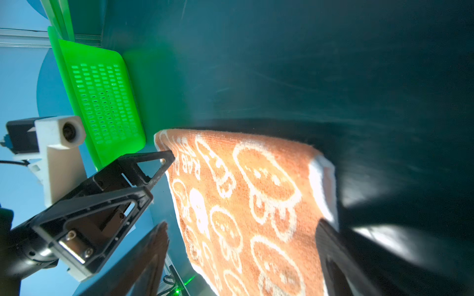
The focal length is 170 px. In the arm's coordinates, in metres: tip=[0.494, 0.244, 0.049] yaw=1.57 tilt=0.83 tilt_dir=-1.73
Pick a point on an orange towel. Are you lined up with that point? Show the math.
Orange towel: at (252, 187)
Going straight down, the gripper lands at: (269, 204)
Offset right in the picture ~ -0.015 m
Offset up in the picture ~ 0.005 m
Picture right, in the arm's axes = (cos(yaw), sin(yaw)) = (cos(1.57), sin(1.57)) = (0.001, 1.000)
Picture up, in the arm's axes = (-sin(yaw), cos(yaw)) = (-1.000, 0.001)
Move = offset right * picture right + offset up * picture up = -0.015 * (0.001, 1.000) + 0.005 * (-1.000, 0.001) = (-0.005, -0.015) m
Goal = tip + move = (0.494, 0.244) + (-0.005, -0.015) = (0.489, 0.229) m
Distance to move = sqrt((-0.005)**2 + (-0.015)**2) = 0.016 m
Lined up (within 0.02 m)? 0.016 < 0.02, so yes
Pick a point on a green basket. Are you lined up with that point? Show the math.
Green basket: at (92, 68)
Going straight down, the gripper lands at: (269, 204)
Offset right in the picture ~ -0.356 m
Offset up in the picture ~ 0.086 m
Picture right, in the arm's axes = (cos(yaw), sin(yaw)) = (cos(1.57), sin(1.57)) = (0.001, 1.000)
Picture up, in the arm's axes = (-sin(yaw), cos(yaw)) = (-1.000, 0.001)
Move = offset right * picture right + offset up * picture up = -0.356 * (0.001, 1.000) + 0.086 * (-1.000, 0.001) = (-0.086, -0.356) m
Goal = tip + move = (0.494, 0.244) + (-0.086, -0.356) = (0.408, -0.112) m
Distance to move = sqrt((-0.086)**2 + (-0.356)**2) = 0.366 m
Lined up (within 0.02 m)? 0.366 >= 0.02, so no
